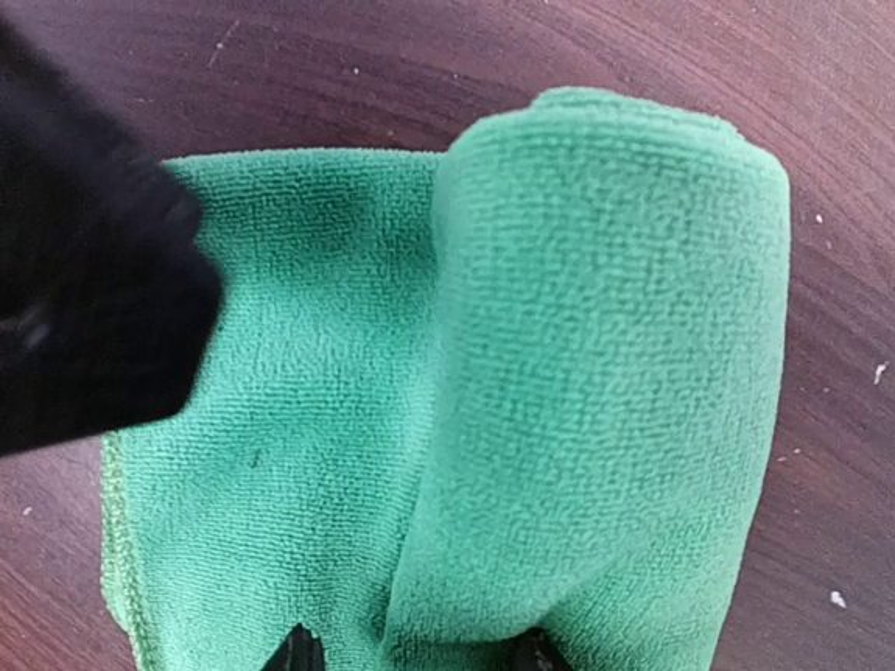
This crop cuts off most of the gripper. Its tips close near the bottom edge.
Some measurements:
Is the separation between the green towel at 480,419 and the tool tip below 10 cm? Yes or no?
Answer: Yes.
